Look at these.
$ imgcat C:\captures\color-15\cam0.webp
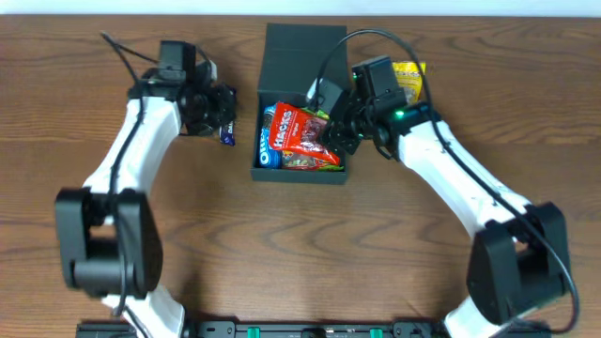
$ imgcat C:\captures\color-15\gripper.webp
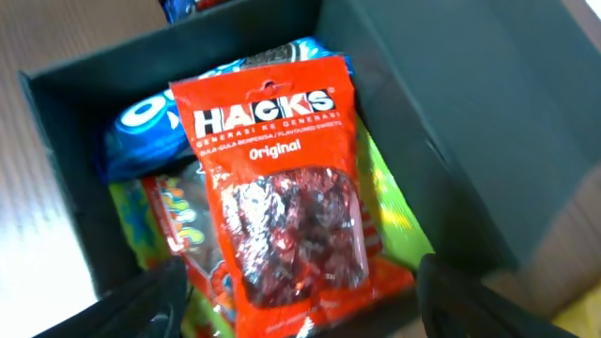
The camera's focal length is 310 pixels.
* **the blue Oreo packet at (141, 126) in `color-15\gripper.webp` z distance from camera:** 189 mm.
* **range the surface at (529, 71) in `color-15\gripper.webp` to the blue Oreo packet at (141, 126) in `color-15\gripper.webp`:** 325 mm.
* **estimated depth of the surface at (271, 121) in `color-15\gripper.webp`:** 182 mm.
